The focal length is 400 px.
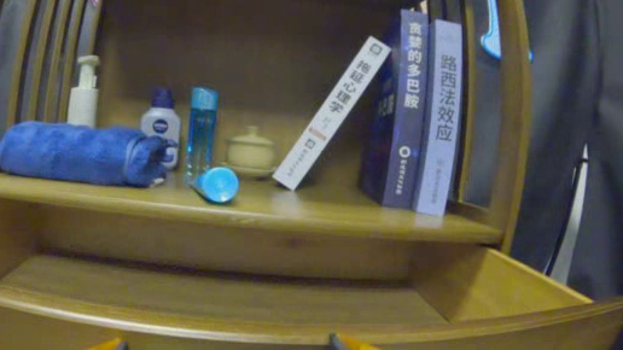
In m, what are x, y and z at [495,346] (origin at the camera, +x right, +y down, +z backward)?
(0.094, 0.091, -0.159)

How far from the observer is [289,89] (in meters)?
0.646

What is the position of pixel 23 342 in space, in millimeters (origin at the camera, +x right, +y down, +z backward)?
(-115, 80, -116)

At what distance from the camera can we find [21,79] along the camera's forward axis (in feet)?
1.132

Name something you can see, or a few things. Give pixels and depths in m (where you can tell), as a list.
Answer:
- small white bottle (162,118): 0.542 m
- countertop (321,210)
- leaning white book (330,112): 0.486 m
- drawer (201,314)
- rolled blue towel (80,153): 0.326 m
- small lidded jar (251,151): 0.535 m

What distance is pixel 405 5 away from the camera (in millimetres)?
604

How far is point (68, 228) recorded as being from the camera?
15.62 inches

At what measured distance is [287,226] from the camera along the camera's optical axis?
0.312 m

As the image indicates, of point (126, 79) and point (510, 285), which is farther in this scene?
point (126, 79)

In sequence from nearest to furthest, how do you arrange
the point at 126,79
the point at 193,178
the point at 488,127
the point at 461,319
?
1. the point at 461,319
2. the point at 193,178
3. the point at 126,79
4. the point at 488,127

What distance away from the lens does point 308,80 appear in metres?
0.651

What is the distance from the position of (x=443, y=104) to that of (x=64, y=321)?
0.412 m

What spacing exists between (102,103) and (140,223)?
1.039 ft

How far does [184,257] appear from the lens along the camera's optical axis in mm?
428

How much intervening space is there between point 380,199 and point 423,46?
0.215 metres

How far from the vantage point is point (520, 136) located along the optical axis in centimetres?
34.4

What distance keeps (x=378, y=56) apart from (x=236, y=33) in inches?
10.75

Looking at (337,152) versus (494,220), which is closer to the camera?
(494,220)
